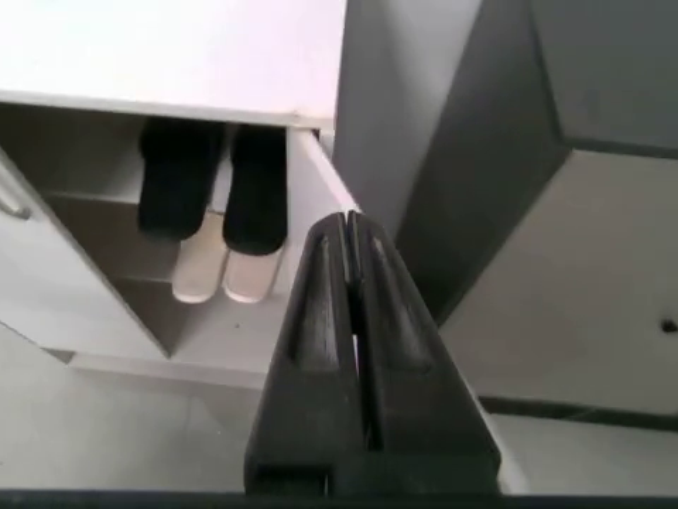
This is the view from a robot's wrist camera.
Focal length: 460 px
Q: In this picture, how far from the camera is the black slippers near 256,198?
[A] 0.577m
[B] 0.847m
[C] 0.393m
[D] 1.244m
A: [A]
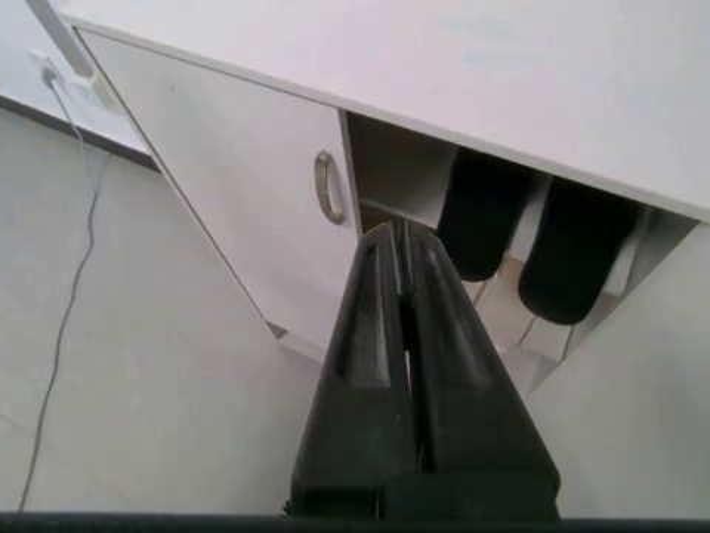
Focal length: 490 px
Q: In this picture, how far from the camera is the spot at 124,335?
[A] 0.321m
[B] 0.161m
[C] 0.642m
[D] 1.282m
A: [D]
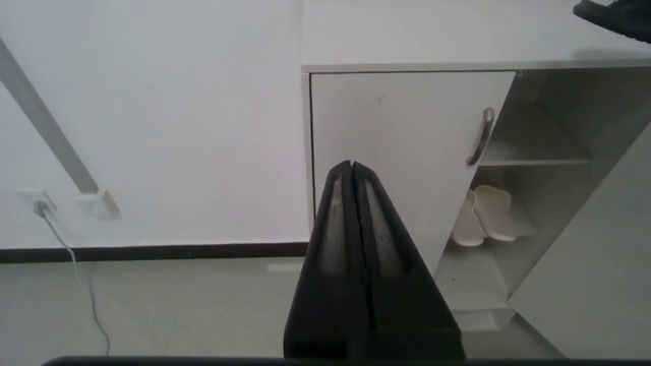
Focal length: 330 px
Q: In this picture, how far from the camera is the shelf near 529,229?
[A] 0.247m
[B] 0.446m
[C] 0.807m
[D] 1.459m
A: [C]
